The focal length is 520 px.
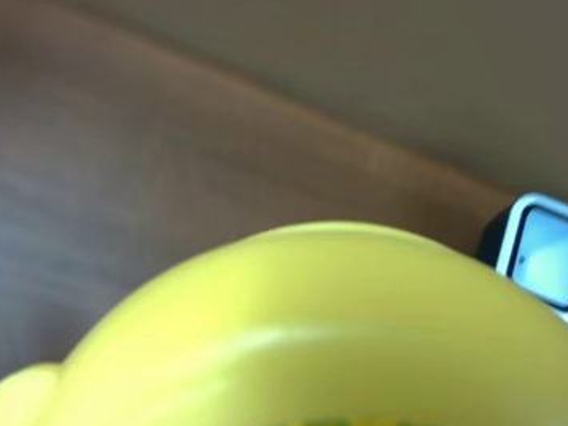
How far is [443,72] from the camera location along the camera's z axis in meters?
0.466

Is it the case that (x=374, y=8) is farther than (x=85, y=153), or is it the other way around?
(x=85, y=153)

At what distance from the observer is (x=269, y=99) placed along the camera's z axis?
538mm

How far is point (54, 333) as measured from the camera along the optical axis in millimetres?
408

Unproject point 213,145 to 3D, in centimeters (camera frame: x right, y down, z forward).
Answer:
(-6.5, -6.5, 50.2)

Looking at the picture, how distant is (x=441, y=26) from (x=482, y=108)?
0.102m

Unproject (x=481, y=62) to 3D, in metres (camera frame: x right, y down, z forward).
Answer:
(0.177, -0.135, 0.441)

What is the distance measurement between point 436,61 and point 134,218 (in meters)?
0.303

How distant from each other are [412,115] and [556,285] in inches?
8.62

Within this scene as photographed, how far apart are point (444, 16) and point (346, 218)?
20.3cm

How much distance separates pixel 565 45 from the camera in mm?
395

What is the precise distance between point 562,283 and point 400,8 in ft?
0.901

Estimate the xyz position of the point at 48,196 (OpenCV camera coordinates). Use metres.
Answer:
(-0.194, -0.015, 0.454)

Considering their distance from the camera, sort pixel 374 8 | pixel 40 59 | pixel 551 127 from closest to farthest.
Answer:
1. pixel 374 8
2. pixel 551 127
3. pixel 40 59

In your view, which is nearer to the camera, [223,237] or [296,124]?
[223,237]

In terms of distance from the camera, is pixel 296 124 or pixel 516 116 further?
pixel 296 124

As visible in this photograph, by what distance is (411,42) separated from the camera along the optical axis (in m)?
0.452

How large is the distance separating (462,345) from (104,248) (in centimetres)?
41.7

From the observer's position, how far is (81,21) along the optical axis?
539 mm

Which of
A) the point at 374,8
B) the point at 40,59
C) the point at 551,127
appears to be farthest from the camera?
the point at 40,59

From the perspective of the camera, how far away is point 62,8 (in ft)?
1.777

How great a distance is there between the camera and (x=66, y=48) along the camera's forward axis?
52.1cm

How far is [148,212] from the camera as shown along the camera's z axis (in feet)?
1.515
